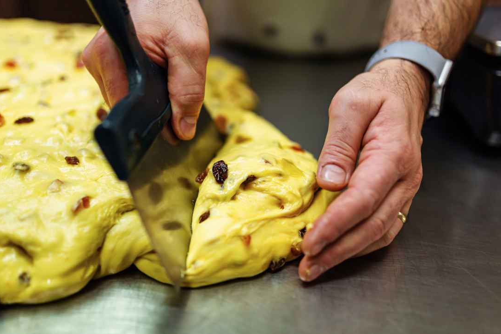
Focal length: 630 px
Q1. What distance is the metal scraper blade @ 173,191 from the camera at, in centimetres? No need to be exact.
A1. Somewhere near 49 centimetres.

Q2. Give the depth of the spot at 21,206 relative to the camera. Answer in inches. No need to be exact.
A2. The camera is 19 inches from the spot at 21,206.

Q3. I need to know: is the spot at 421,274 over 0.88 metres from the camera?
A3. nope

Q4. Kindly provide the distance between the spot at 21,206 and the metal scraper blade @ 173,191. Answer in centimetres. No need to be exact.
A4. Looks like 11 centimetres.

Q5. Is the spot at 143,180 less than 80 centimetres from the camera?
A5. yep

